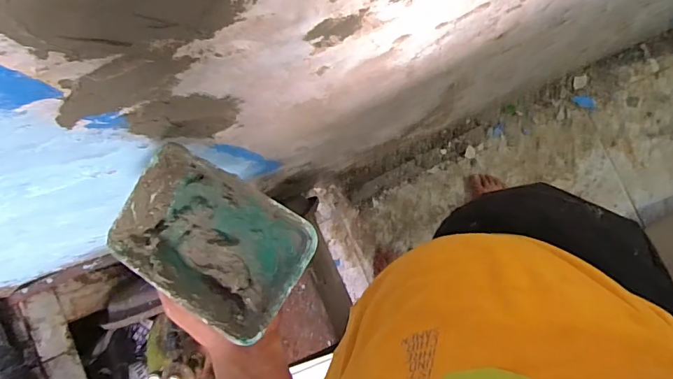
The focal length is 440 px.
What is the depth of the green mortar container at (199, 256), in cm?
38.9
